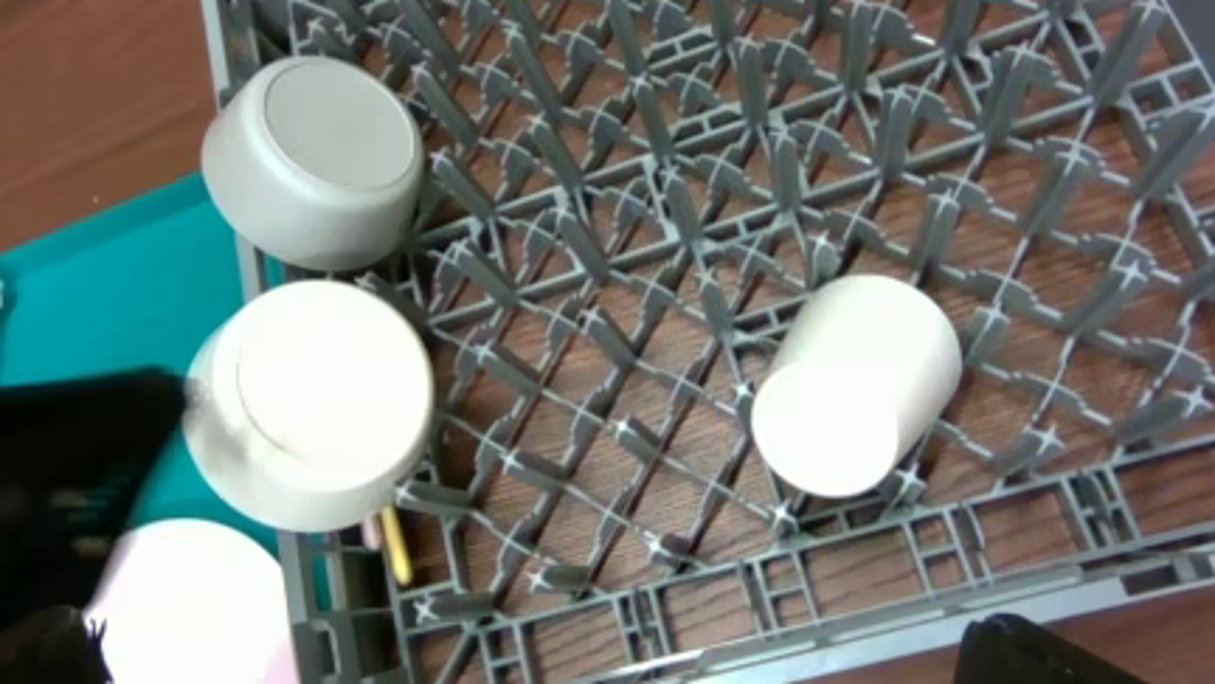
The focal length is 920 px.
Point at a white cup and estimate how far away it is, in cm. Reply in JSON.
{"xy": [862, 375], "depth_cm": 34.2}
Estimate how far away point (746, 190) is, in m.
0.48
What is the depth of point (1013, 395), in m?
0.43
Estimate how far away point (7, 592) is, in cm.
24.4
